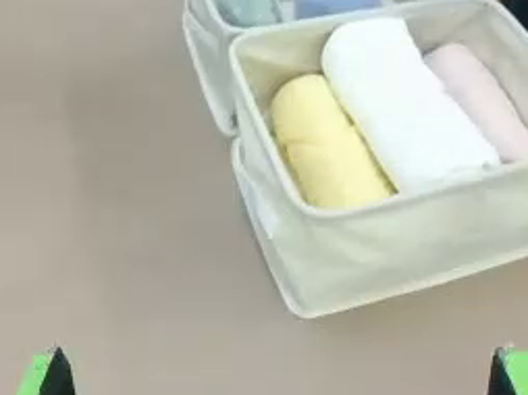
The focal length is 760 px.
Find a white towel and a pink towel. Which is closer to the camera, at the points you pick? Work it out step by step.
White towel: at (420, 136), depth ≈ 61.7 cm
Pink towel: at (508, 125), depth ≈ 70.3 cm
Compare the depths: 61.7 < 70.3
Closer: white towel
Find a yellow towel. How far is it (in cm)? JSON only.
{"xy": [323, 148], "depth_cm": 68.1}
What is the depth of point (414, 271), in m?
0.638
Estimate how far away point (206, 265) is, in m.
0.680
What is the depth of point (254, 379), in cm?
60.8
